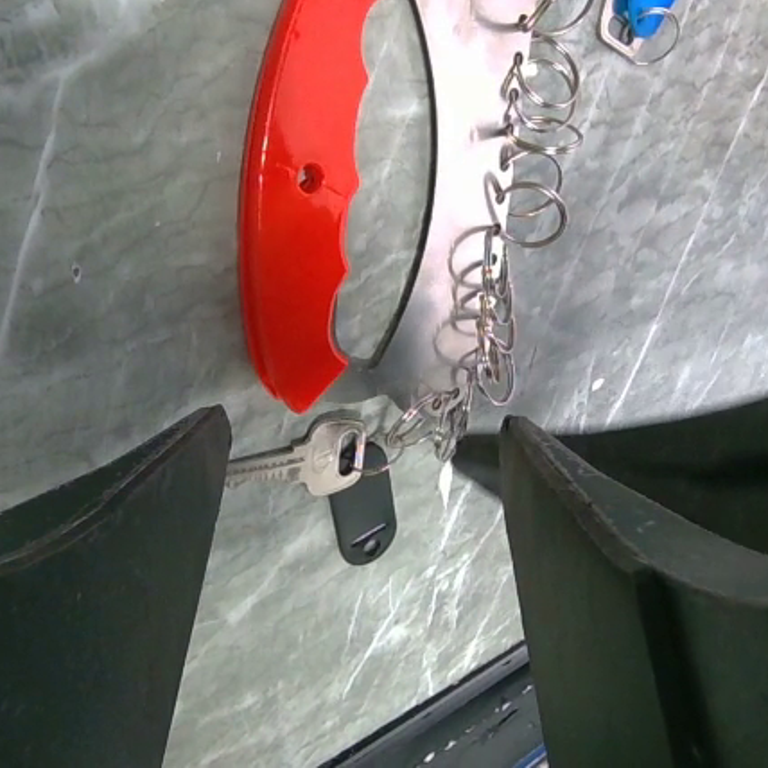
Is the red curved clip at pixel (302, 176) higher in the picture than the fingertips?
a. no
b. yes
b. yes

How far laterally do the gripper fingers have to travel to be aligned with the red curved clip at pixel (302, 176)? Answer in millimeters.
16 millimeters left

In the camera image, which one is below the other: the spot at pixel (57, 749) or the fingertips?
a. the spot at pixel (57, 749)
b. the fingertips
a. the spot at pixel (57, 749)

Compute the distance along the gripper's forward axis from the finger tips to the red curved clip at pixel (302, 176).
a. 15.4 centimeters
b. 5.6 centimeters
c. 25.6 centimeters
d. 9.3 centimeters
b. 5.6 centimeters

